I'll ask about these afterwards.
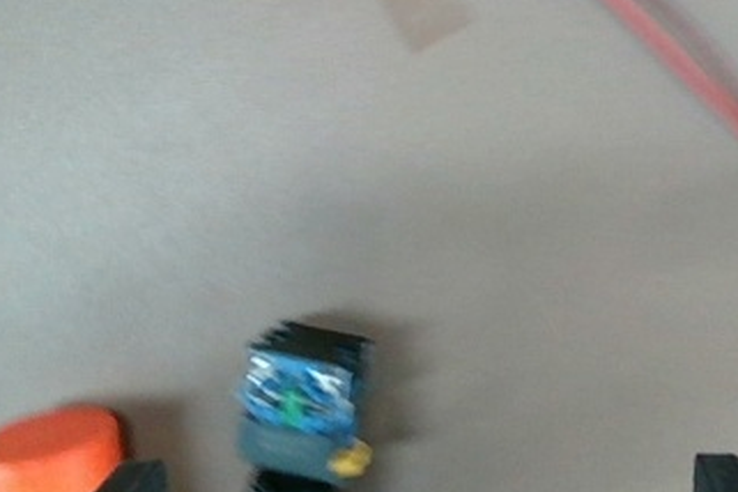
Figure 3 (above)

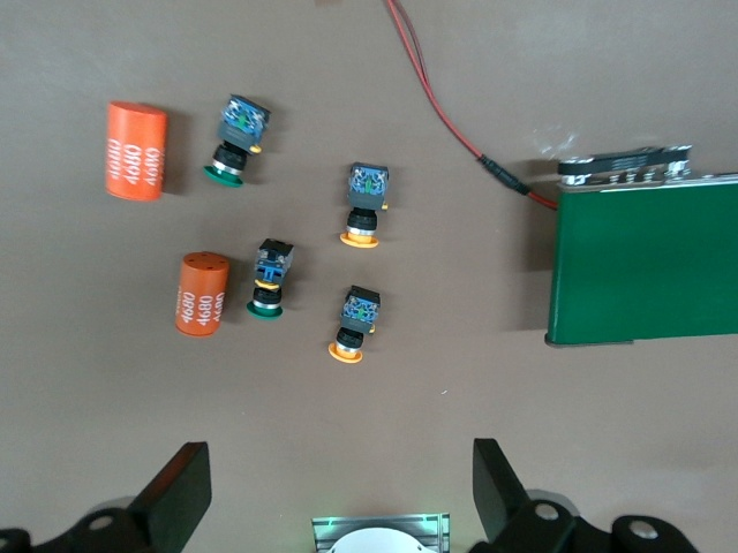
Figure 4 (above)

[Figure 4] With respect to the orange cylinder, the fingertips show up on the right side of the frame.
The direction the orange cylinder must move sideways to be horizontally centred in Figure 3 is right.
